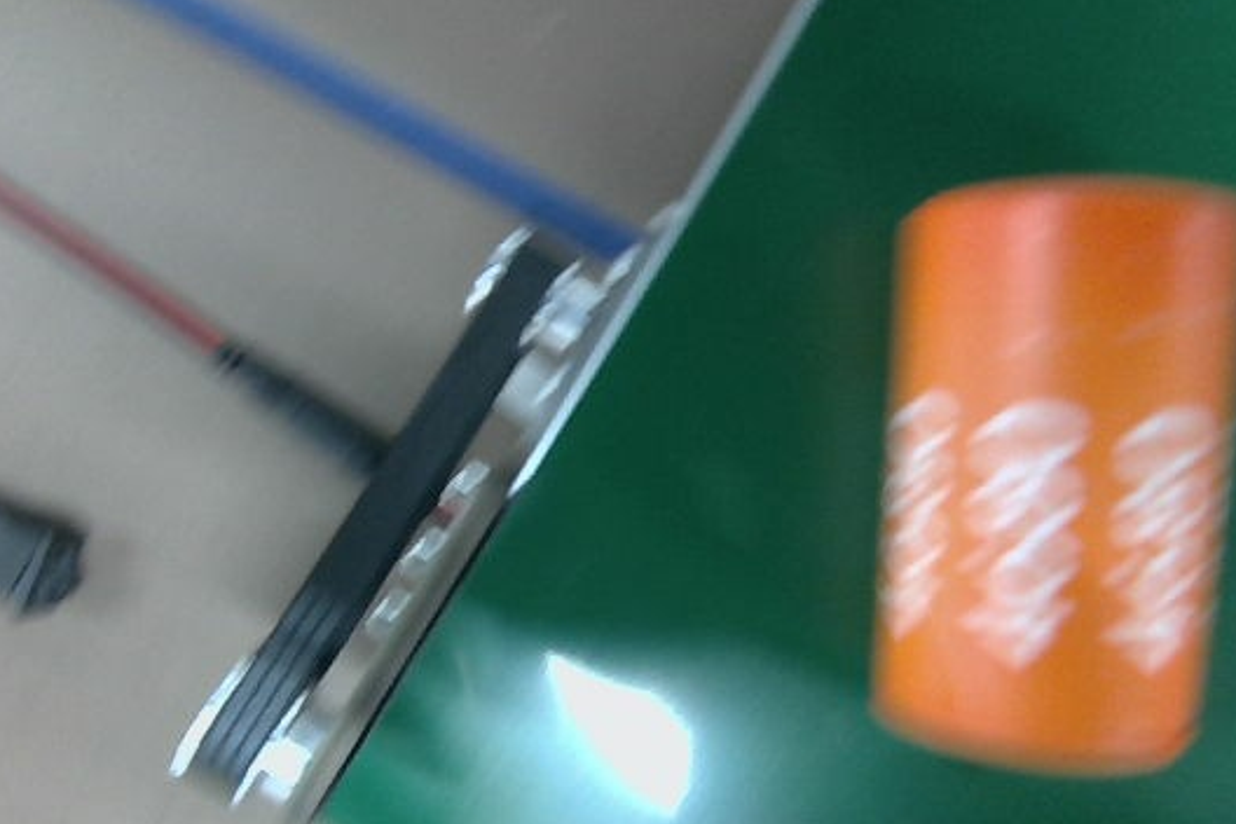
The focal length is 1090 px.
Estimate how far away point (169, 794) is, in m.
0.274
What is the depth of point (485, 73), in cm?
24.5
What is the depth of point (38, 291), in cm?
25.4
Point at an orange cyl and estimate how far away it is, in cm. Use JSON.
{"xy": [1073, 307], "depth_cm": 14.7}
